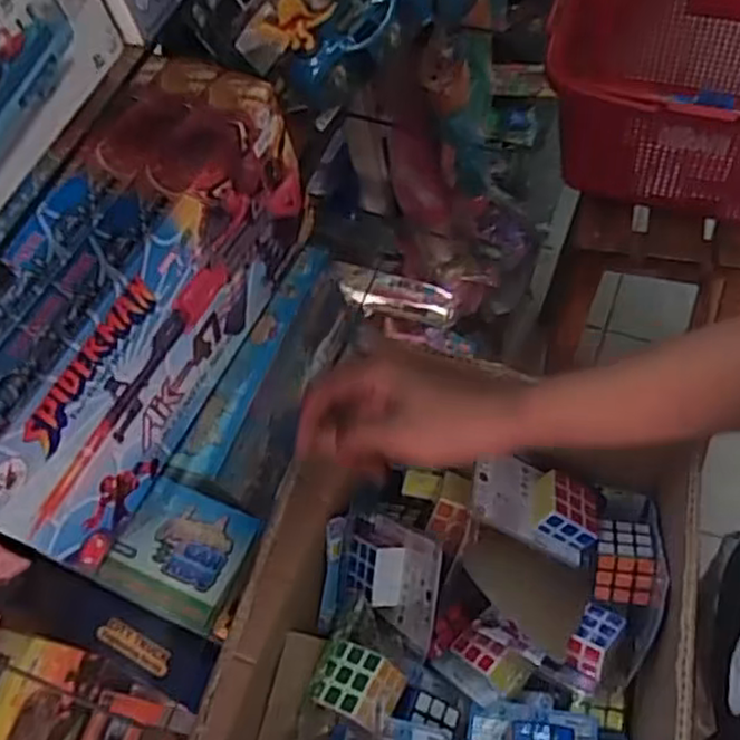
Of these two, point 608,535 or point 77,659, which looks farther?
point 77,659

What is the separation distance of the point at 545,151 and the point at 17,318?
1.437m

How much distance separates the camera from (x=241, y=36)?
0.703 m

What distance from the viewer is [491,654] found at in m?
0.672

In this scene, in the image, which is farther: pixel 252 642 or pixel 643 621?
pixel 643 621

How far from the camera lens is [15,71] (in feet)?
1.145

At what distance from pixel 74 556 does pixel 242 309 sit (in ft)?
0.854

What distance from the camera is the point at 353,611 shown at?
0.658m

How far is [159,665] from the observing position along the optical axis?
2.630 feet

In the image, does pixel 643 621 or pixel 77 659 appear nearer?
pixel 643 621

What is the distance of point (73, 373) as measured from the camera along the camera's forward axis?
59.5cm

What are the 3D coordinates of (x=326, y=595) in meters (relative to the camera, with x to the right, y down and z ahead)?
(-0.033, 0.204, 0.711)

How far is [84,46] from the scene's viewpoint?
38.0 centimetres

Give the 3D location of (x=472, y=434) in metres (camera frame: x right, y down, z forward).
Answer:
(0.070, 0.042, 0.501)

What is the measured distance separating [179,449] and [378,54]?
1.391 ft

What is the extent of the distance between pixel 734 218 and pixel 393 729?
0.768 metres

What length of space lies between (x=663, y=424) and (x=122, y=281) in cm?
40.6

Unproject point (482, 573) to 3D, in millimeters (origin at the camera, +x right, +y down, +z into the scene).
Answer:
(97, 168, 632)

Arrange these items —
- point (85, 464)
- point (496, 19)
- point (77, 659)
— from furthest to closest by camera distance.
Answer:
point (496, 19) > point (77, 659) > point (85, 464)

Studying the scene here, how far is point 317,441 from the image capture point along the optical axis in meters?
0.544

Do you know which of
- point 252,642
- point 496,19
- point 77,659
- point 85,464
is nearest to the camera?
point 252,642

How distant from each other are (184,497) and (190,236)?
0.246 m

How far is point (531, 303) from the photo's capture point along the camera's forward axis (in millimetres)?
1685
